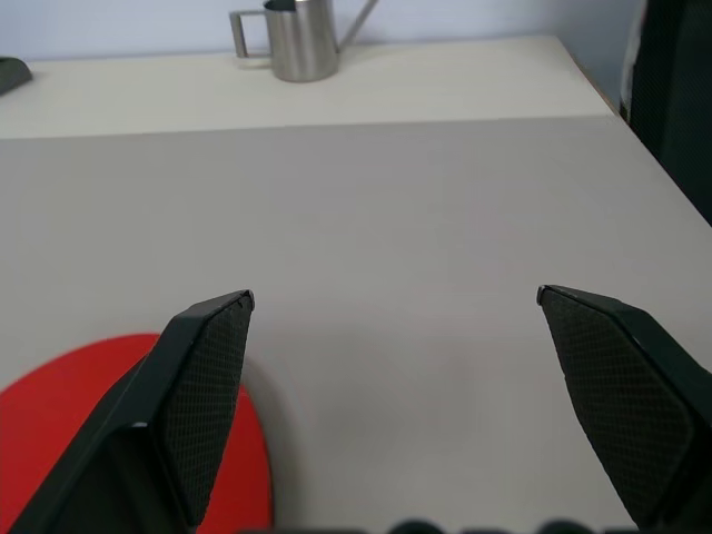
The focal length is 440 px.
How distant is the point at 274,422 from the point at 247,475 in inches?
1.17

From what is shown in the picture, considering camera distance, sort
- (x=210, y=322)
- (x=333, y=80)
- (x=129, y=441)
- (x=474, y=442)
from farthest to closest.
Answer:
(x=333, y=80)
(x=474, y=442)
(x=210, y=322)
(x=129, y=441)

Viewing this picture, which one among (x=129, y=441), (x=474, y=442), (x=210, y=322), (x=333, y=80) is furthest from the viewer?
(x=333, y=80)

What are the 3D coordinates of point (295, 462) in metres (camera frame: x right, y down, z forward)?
(-0.025, 0.088, 0.197)

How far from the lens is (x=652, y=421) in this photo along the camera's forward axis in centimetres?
6.6

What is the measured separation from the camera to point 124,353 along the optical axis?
0.239 meters

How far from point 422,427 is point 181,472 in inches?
6.05

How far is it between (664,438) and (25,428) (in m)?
0.262

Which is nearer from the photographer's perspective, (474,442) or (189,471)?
(189,471)

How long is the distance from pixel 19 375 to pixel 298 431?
0.167m

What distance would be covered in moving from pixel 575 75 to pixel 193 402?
1.858 ft

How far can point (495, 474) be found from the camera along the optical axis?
179 millimetres

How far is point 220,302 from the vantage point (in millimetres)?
91

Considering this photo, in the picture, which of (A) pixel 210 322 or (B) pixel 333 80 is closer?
(A) pixel 210 322

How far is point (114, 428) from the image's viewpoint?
2.25 inches

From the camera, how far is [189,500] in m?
0.066

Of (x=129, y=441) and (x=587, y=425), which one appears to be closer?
(x=129, y=441)

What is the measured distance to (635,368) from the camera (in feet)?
0.228

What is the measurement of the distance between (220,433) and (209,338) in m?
0.019

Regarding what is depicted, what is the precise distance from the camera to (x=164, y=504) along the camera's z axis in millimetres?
65

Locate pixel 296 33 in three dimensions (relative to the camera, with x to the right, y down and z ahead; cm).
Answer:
(-6.3, -27.0, 50.0)

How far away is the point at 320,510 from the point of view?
0.183 metres

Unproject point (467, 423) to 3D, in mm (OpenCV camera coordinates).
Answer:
(52, 70, 197)
